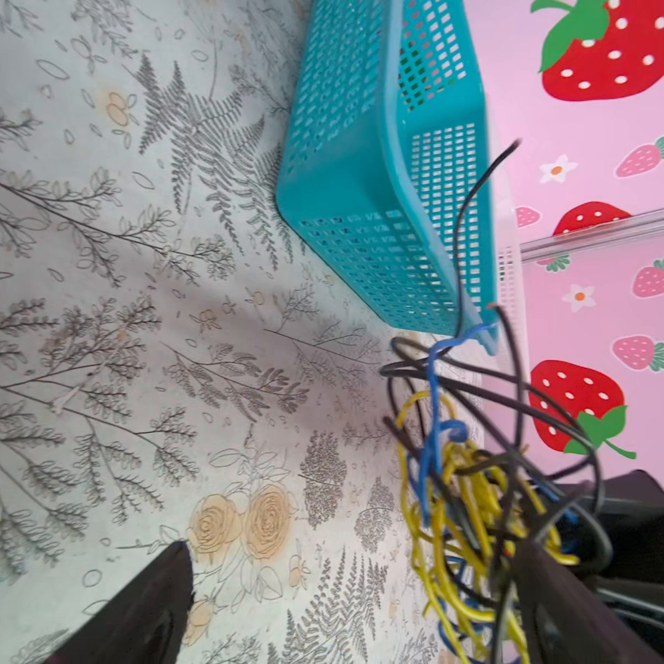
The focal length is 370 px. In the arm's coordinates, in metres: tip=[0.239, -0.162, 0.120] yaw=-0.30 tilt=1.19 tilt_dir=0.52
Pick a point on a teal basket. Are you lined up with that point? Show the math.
Teal basket: at (388, 139)
Spot straight below the gripper: (109, 529)
Gap right in the picture: about 0.036 m
Gap up in the picture: about 0.154 m
Picture right, in the arm's axes = (cos(yaw), sin(yaw)) = (cos(-0.30), sin(-0.30)) = (0.955, -0.296)
Picture up, in the arm's axes = (-sin(yaw), cos(yaw)) = (0.296, 0.955)
Move = gap right * picture right + gap up * picture up = 0.036 * (0.955, -0.296) + 0.154 * (0.296, 0.955) = (0.080, 0.136) m
Target = tip + move = (0.239, -0.162) + (0.080, 0.136) = (0.319, -0.026) m
Length of the move = sqrt(0.080^2 + 0.136^2) = 0.158 m
Lined up (within 0.02 m)? 0.158 >= 0.02, so no
